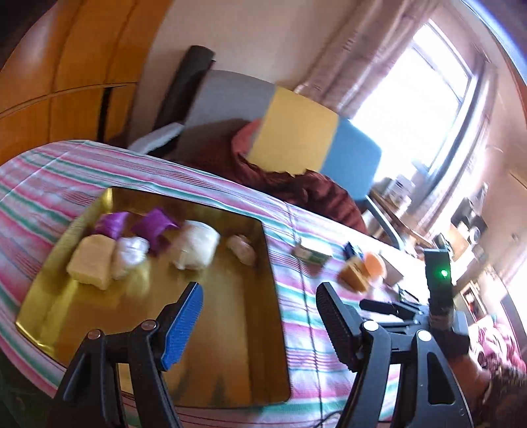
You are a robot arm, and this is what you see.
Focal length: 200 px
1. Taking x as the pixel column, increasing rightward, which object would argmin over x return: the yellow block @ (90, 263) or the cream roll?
The yellow block.
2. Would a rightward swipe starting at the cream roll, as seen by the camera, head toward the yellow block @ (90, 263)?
No.
